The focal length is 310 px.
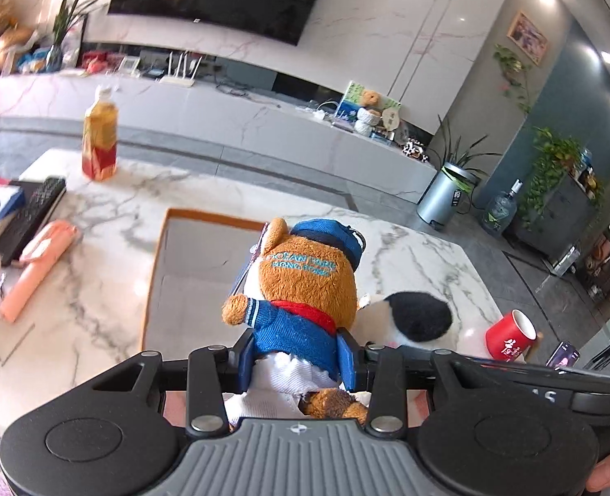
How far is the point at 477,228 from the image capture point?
2433 mm

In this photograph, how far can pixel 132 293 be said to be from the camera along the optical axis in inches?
13.92

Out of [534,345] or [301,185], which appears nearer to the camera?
[534,345]

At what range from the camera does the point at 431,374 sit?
9.0cm

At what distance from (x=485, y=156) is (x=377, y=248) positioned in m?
2.24

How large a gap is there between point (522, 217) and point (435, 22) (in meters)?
1.97

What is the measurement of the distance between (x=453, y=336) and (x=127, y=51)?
2220 millimetres

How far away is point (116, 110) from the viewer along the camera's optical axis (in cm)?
44.3

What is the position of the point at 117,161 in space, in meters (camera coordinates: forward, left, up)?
(0.552, 0.401, 0.190)

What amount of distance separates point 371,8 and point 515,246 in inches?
99.14

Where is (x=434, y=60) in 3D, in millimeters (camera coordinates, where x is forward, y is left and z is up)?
(1683, -891, 1299)

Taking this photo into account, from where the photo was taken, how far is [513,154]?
2188 mm

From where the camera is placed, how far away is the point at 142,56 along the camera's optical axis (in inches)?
57.51

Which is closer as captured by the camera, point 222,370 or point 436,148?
point 222,370

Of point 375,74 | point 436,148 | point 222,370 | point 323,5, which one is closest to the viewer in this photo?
point 222,370

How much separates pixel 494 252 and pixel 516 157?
920mm

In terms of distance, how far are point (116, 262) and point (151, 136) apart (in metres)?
1.47

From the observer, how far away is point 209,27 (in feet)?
4.68

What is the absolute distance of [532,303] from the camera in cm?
184.0

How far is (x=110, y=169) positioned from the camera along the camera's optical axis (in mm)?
498

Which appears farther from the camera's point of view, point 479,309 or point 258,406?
point 479,309

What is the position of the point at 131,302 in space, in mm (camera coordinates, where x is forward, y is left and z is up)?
(343, 223, -68)

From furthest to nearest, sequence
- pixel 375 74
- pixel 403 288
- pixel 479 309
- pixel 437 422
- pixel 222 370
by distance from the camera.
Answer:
pixel 375 74 → pixel 479 309 → pixel 403 288 → pixel 222 370 → pixel 437 422
